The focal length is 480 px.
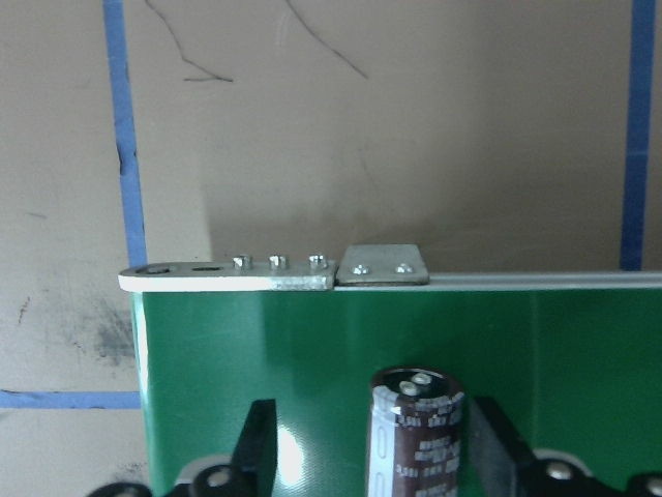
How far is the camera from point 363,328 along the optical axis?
0.174m

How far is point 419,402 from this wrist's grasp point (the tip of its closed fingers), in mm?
25

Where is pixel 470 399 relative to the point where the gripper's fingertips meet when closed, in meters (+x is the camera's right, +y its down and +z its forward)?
(0.037, -0.003, 0.015)

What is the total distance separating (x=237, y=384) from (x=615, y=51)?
21.7 centimetres

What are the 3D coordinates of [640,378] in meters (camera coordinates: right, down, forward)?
(0.108, 0.046, 0.169)

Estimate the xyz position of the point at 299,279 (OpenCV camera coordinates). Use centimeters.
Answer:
(-1.3, 1.1, 17.1)

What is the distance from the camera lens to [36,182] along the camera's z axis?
249 mm

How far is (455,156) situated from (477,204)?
25 mm

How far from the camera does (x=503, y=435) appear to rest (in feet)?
0.418

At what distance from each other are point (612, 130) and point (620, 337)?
0.102 meters

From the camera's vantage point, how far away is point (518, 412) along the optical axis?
175 mm

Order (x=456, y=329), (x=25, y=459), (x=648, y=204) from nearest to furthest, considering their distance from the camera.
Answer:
1. (x=456, y=329)
2. (x=648, y=204)
3. (x=25, y=459)

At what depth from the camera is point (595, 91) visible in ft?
0.709

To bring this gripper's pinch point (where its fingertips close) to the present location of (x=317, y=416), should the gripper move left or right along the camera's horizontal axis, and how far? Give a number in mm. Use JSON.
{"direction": "left", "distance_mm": 19}

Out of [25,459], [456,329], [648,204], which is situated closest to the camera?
[456,329]

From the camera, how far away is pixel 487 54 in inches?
8.58

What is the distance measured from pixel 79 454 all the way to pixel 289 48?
0.823 feet

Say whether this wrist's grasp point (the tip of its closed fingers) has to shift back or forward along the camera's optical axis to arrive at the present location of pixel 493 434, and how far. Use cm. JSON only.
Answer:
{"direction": "back", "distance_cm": 3.0}

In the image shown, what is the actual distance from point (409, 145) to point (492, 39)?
5.9cm

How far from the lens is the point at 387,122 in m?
0.227

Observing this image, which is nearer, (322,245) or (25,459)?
(322,245)

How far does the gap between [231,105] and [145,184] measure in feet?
0.197

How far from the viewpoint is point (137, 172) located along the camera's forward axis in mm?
243

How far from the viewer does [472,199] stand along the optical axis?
0.751 ft

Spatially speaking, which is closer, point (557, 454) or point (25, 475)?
point (557, 454)

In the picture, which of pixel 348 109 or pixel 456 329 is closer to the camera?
pixel 456 329

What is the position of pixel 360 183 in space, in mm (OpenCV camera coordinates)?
(12, -31, 233)
